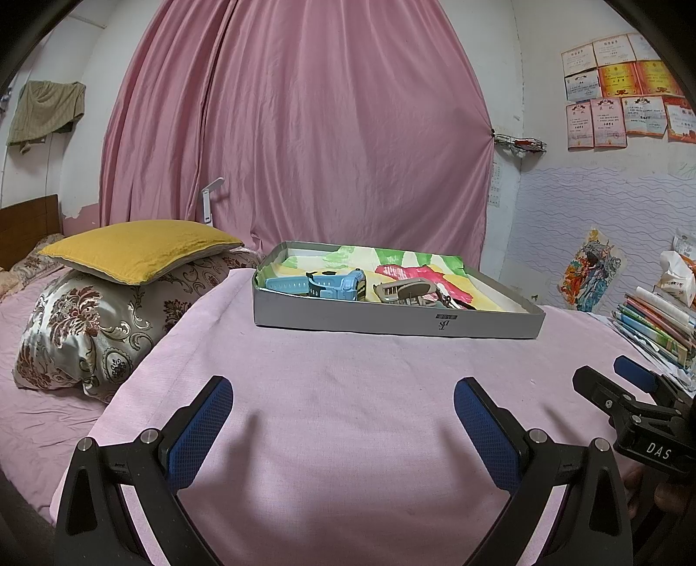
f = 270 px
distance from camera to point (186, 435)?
Roughly 66 mm from the viewpoint.
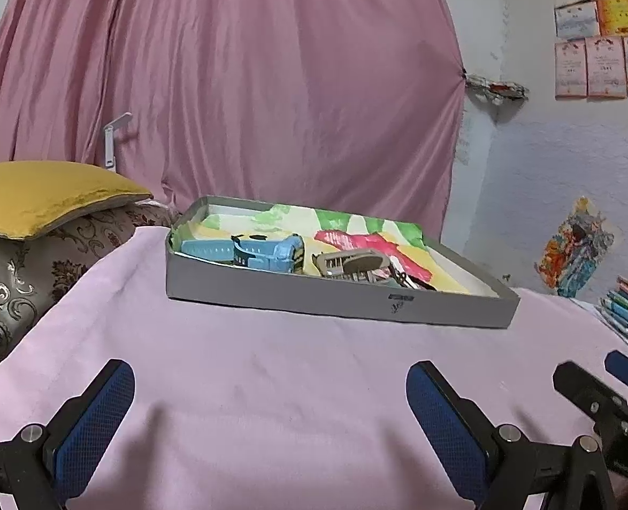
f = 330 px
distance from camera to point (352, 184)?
Roughly 1392 mm from the viewpoint.
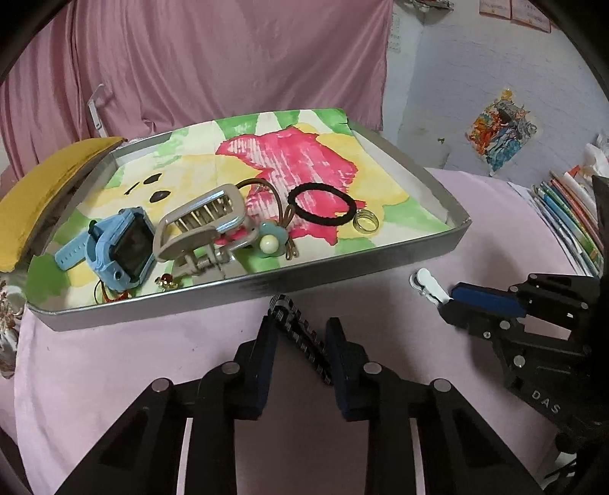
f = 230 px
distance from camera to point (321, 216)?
Roughly 173 mm from the viewpoint.
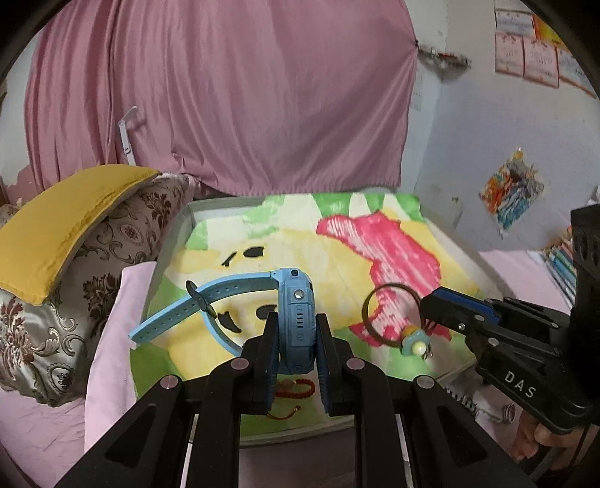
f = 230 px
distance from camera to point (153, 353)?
Roughly 117 mm from the viewpoint.
